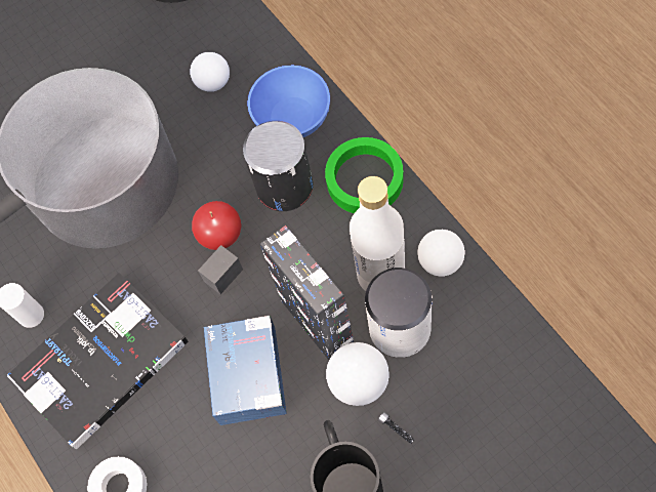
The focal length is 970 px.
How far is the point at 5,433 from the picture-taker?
203.9 cm

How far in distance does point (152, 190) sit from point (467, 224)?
108.1 centimetres

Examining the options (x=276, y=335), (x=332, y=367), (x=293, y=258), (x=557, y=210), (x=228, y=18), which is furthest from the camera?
(x=557, y=210)

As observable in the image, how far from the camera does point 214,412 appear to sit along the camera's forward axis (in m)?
1.095

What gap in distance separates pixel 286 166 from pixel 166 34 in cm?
35.4

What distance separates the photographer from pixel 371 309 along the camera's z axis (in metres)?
1.062

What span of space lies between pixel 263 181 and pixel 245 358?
0.700ft

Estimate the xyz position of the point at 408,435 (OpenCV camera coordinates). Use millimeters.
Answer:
(92, 216, 1105)

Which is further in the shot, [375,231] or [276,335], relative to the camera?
[276,335]

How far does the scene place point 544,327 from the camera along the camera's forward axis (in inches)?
45.26

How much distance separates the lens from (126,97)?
1.258 metres

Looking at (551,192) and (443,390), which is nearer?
(443,390)

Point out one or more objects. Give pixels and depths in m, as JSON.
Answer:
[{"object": "pot", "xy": [77, 165], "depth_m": 1.291}, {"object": "bowl", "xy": [290, 98], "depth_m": 1.303}, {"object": "ball", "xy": [441, 252], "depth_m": 1.141}, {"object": "mug", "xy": [344, 467], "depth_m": 1.101}]

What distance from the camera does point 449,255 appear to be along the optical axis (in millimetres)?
1141

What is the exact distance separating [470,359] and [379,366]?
12.4 cm

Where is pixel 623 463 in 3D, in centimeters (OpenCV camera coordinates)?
(33.2, 24.4, 107.9)

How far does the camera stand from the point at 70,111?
128.2 centimetres

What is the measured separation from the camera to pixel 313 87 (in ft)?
4.225
